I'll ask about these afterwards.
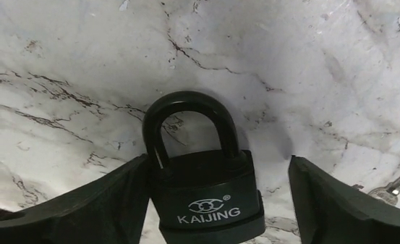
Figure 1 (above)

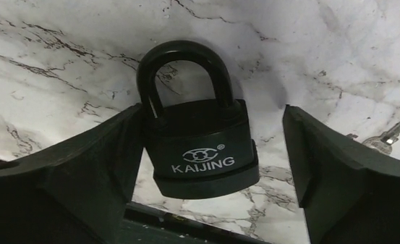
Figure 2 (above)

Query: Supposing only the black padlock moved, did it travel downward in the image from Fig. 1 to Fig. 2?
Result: No
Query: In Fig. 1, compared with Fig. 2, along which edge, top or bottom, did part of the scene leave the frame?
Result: Bottom
